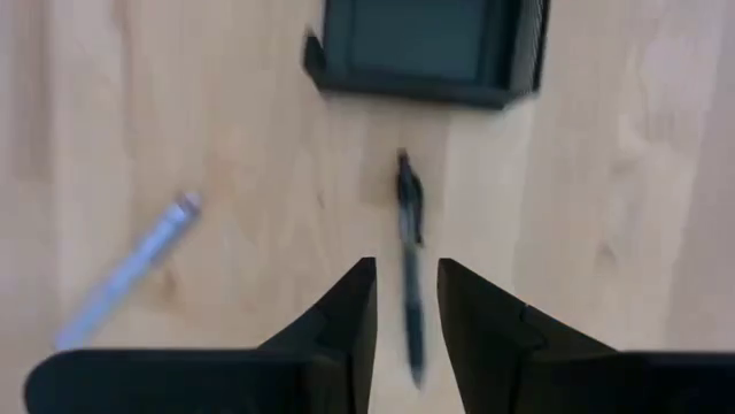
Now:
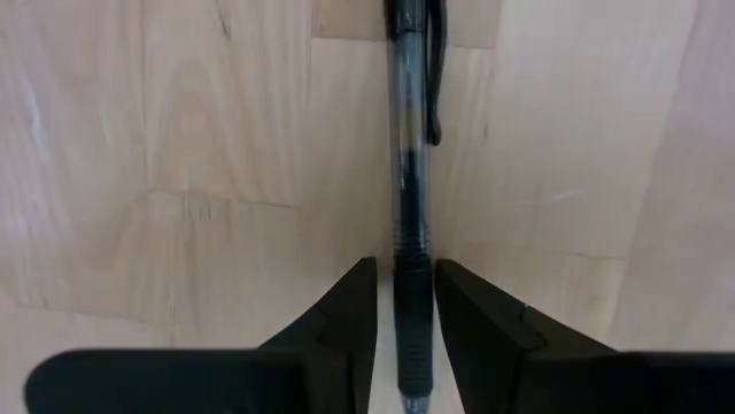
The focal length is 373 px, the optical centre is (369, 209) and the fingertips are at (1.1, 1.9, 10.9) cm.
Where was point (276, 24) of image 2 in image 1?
[344, 201]
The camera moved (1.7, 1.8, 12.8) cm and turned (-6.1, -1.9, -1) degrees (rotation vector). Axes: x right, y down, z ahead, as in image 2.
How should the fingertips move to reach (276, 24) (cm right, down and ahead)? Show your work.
Same point in image 1: (344, 201)
Lens distortion: small
Without the rotation = (344, 201) rotated by (6.1, 1.9, 1) degrees = (357, 161)
Disparity in y = 161 - 24 = 137 px
Pixels from centre = 161 - 209 = -48 px
Depth = (focal length × move down - pixels from centre × move ahead) / disparity = (373 × 1.8 - (-48) × 12.8) / 137 = (671.4 - (-614.4)) / 137 = 1285.8 / 137 = 9.4 cm
Right of the camera = (x - centre x) × depth / focal length = (276 - 369) × 9.4 / 373 = -2.3 cm
Down from the camera = (y - centre y) × depth / focal length = (24 - 209) × 9.4 / 373 = -4.7 cm
From the fingertips = (right, down, depth) - fingertips = (-2.3, -4.7, 9.4) - (1.1, 1.9, 10.9) = (-3.4, -6.6, -1.5) cm
Between the fingers? no
